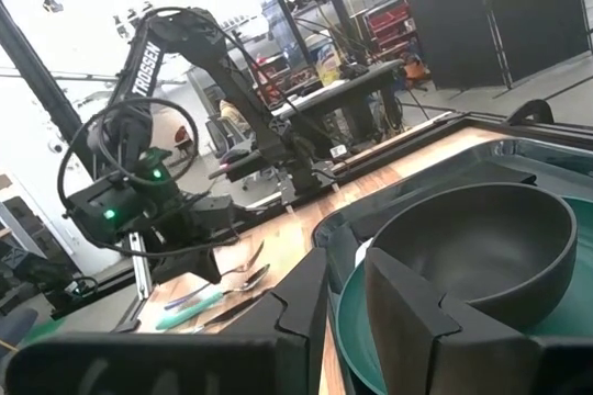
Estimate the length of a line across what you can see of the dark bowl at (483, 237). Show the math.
Real size ≈ 13.8 cm
Edges: (419, 203), (570, 280)
Size in the image = √((570 − 419)² + (280 − 203)²) = 169 px
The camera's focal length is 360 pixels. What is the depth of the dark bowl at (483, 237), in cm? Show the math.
Depth = focal length × real size ÷ size in the image = 360 × 13.8 ÷ 169 = 29.4 cm
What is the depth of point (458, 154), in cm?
58.2
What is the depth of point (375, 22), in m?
4.370
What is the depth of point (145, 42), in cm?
50.1
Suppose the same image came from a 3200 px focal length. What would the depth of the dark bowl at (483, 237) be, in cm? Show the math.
Depth = focal length × real size ÷ size in the image = 3200 × 13.8 ÷ 169 = 261.3 cm
